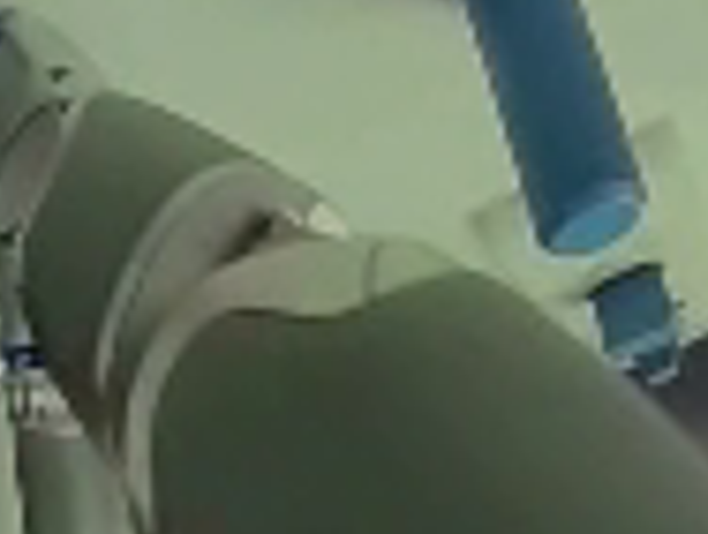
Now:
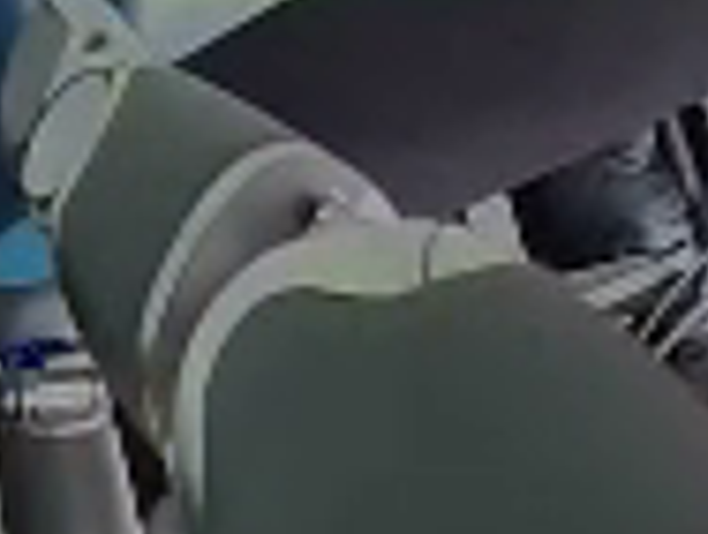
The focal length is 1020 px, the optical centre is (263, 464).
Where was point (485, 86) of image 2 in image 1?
out of view
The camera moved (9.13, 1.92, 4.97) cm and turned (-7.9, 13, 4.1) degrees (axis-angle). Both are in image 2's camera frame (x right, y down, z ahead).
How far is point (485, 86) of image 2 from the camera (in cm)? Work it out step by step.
In image 1: out of view, so can't triangulate
Depth ≈ 49.2 cm
